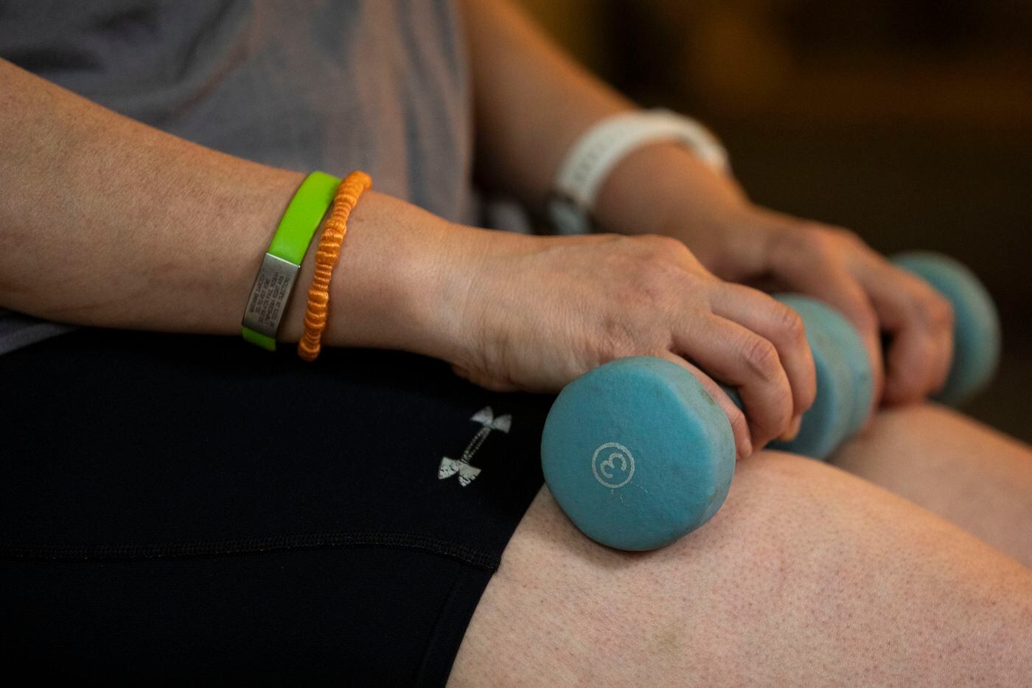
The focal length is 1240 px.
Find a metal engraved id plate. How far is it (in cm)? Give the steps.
Position in the image: (270, 294)
Edges: (258, 332), (281, 258)
Span in the image = sqrt((281 - 258)^2 + (332 - 258)^2) = 77 px
True span: about 2.5 cm
Depth = focal length * true span / span in the image = 1240 * 2.5 / 77 = 40.3 cm
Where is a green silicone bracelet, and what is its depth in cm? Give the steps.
Position in the image: (286, 258)
Edges: (250, 341), (321, 174)
Span in the image = sqrt((321 - 250)^2 + (341 - 174)^2) = 181 px
True span: about 5.8 cm
Depth = focal length * true span / span in the image = 1240 * 5.8 / 181 = 39.7 cm
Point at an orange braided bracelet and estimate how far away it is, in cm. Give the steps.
Position in the image: (328, 262)
Edges: (304, 358), (355, 170)
Span in the image = sqrt((355 - 304)^2 + (358 - 170)^2) = 195 px
True span: about 6.2 cm
Depth = focal length * true span / span in the image = 1240 * 6.2 / 195 = 39.4 cm
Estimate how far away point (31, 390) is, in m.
0.398
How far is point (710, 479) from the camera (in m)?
0.354
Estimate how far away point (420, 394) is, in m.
0.415
